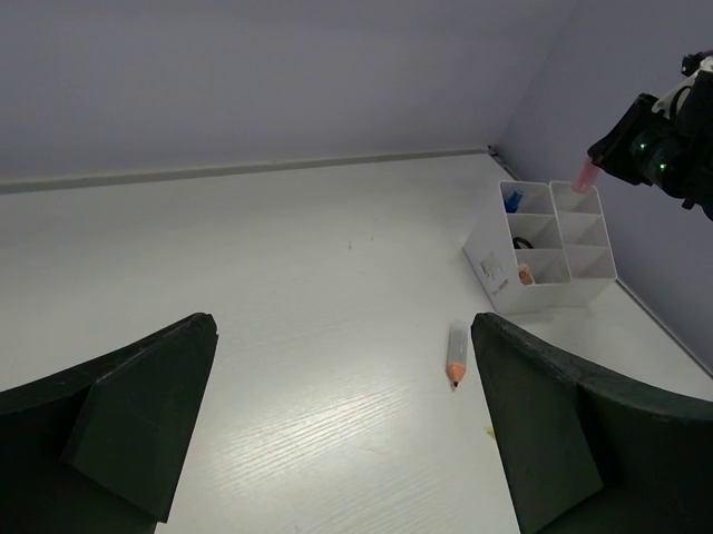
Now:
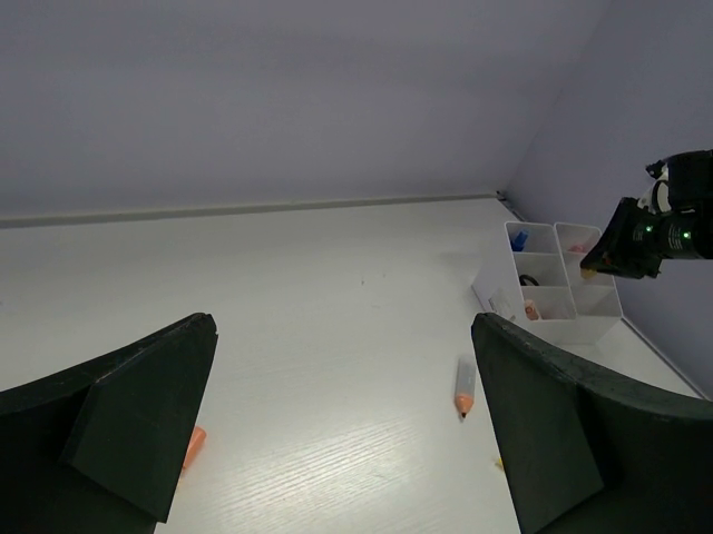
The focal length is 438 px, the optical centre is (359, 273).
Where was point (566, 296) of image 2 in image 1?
[561, 259]
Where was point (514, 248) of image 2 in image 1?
[507, 209]
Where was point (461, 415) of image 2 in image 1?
[453, 384]
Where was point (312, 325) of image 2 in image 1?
[298, 295]
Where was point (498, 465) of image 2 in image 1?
[490, 433]
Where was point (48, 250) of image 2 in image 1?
[7, 222]
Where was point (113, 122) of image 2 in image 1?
[67, 76]
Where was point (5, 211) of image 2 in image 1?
out of view
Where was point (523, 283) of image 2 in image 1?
[516, 246]
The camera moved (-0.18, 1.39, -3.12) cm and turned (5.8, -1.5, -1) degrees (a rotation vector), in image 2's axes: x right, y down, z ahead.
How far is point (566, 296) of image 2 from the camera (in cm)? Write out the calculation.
In image 1: (561, 259)
Lens distortion: small
With the camera's turn undone = (561, 259) rotated by (-5.8, 1.5, 1) degrees = (575, 307)
Disparity in y = 307 - 296 = 11 px
Pixels from centre = 307 - 273 = 34 px
Depth = (focal length * move down - pixels from centre * move ahead) / disparity = (438 * 1.39 - 34 * (-3.12)) / 11 = (608.82 - (-106.08)) / 11 = 714.9 / 11 = 65.0 cm
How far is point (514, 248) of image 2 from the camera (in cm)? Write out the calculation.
In image 1: (507, 209)
Lens distortion: small
With the camera's turn undone = (507, 209) rotated by (-5.8, 1.5, 1) degrees = (519, 256)
Disparity in y = 256 - 248 = 8 px, too small to triangulate
Depth ~ 69.1 cm
